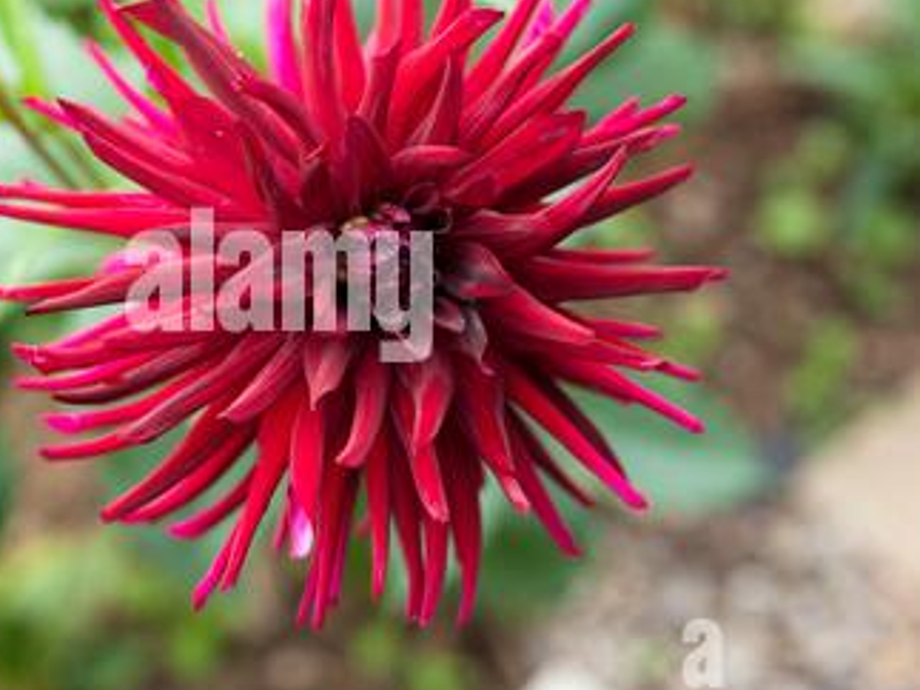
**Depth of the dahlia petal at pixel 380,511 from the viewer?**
~37.9 cm

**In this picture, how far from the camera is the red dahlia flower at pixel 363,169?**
~37.4 cm

